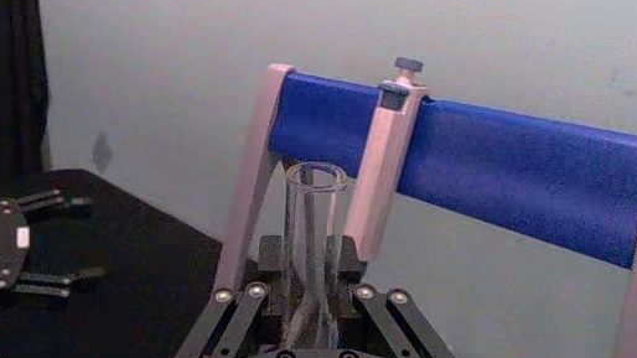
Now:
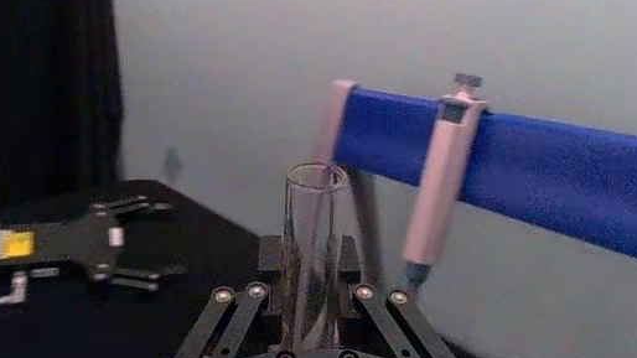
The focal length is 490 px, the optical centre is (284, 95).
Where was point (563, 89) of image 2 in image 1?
[503, 76]
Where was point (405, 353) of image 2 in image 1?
on the gripper
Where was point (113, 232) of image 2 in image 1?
[19, 232]
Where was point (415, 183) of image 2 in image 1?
[354, 174]
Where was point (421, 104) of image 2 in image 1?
[360, 90]
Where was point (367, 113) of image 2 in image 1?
[304, 99]
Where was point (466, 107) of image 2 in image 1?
[406, 93]
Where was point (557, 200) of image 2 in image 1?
[497, 191]
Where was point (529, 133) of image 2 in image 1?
[471, 121]
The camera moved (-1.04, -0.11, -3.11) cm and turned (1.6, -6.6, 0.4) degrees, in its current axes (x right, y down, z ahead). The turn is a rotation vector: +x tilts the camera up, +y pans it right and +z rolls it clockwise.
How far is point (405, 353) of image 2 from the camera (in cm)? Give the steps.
Match in image 1: it moves with the camera, so can't triangulate
Depth by eye ≈ 11.7 cm
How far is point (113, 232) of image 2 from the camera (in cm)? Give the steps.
Match in image 1: (19, 232)
Lens distortion: small
With the camera's turn undone = (19, 232) rotated by (-1.6, 6.6, -0.4) degrees = (87, 241)
Parallax in x = 87 - 113 = -26 px
Pixels from centre = 87 - 284 = -197 px
Depth = (focal length * move right - pixels from centre * move ahead) / parallax = (490 * (-1.04) - (-197) * (-3.11)) / (-26) = (-509.6 - 612.67) / (-26) = -1122.27 / (-26) = 43.2 cm
